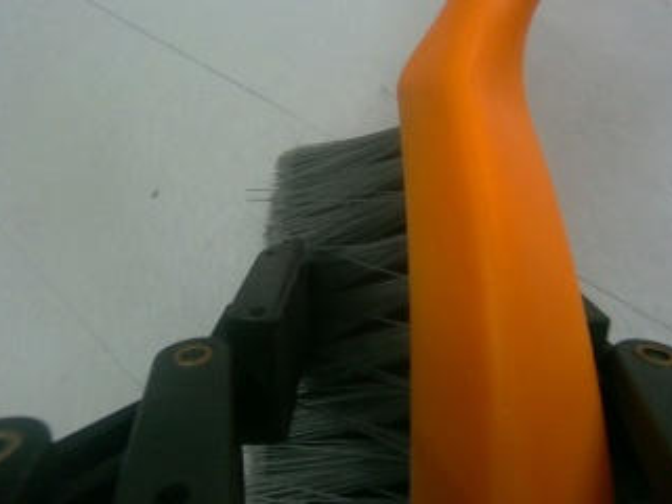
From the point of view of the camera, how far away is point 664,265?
103 mm

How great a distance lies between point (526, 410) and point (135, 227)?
133mm

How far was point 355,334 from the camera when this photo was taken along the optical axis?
0.312 ft

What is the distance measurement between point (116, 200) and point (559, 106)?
143mm

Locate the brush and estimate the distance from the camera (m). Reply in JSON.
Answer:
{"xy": [488, 263], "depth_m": 0.068}

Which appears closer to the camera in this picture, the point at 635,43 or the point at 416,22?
the point at 635,43

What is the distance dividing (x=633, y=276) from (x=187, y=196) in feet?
0.424

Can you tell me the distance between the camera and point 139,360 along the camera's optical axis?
0.443 ft

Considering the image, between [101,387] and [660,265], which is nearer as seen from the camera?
[660,265]

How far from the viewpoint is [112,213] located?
6.19 inches

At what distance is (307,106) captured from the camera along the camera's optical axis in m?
0.149

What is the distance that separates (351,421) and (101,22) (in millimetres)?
196

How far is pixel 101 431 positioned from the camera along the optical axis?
63 millimetres

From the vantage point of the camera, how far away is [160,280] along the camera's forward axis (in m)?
0.142

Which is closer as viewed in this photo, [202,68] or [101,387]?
[101,387]

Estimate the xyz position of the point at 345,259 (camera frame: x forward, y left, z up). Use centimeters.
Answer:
(10.1, -0.2, -0.2)

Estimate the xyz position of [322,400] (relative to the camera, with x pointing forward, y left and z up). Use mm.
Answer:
(94, 3, -30)

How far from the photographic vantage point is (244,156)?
0.490ft
